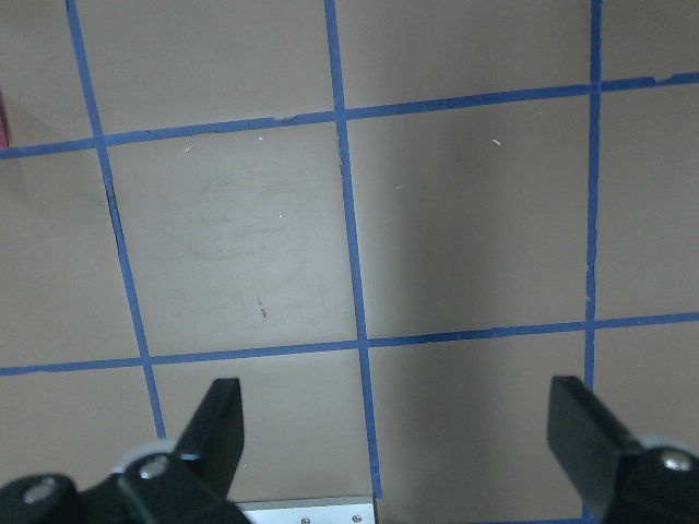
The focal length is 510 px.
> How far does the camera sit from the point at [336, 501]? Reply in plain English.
That's 0.570 meters.
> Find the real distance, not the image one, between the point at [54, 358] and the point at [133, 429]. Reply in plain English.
0.116 meters or so.
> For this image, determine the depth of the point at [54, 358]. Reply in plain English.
0.547 meters.
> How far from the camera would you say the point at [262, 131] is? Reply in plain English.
Maybe 0.492 meters.
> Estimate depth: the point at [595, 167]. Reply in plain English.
The camera is 0.490 meters from the point at [595, 167].
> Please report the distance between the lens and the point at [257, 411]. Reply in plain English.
I'd say 0.553 meters.
